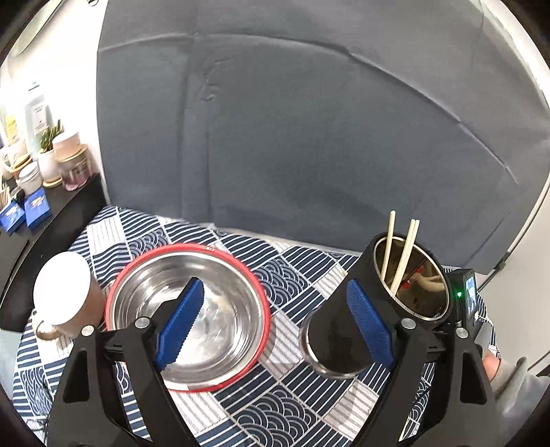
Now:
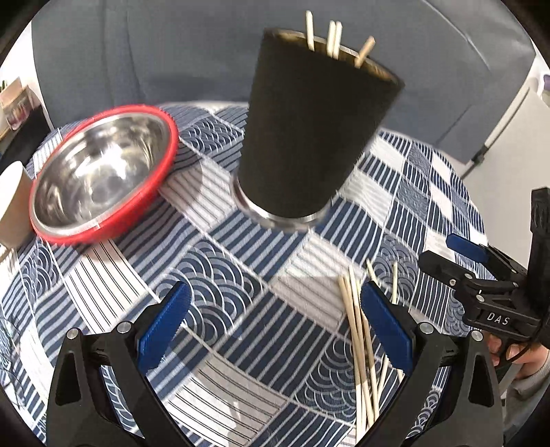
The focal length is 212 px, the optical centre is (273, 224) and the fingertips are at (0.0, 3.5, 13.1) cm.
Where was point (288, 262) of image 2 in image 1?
[337, 402]
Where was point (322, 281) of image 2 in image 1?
[358, 413]
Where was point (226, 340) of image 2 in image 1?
out of view
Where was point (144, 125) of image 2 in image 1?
[233, 279]
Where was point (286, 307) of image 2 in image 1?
[331, 430]
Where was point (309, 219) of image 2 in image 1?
[354, 372]
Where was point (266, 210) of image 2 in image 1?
[327, 367]
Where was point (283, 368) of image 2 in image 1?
out of view
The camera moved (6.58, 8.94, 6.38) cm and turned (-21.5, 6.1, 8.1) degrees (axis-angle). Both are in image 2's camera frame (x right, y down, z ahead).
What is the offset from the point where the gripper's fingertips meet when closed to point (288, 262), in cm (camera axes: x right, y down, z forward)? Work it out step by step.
Same point in image 1: (337, 402)
Lens distortion: too large to triangulate
Estimated depth: about 19.4 cm
Right of the camera = (x - centre x) * depth / focal length = (288 - 273) * 19.4 / 212 = 1.4 cm
Down from the camera = (y - centre y) * depth / focal length = (262 - 224) * 19.4 / 212 = 3.5 cm
Offset = (right, down, depth) - fingertips = (1.4, 3.5, 19.4) - (0.0, 3.5, 13.1) = (1.4, 0.0, 6.3) cm
Between the fingers? no
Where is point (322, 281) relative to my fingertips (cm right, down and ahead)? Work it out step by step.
Same point in image 1: (358, 413)
Lens distortion: too large to triangulate
Estimated depth: about 19.2 cm
Right of the camera: about 4.6 cm
Down from the camera: about 5.4 cm
Offset = (right, down, depth) - fingertips = (4.6, 5.4, 19.2) - (0.0, 3.5, 13.1) = (4.6, 1.9, 6.1) cm
Between the fingers? no
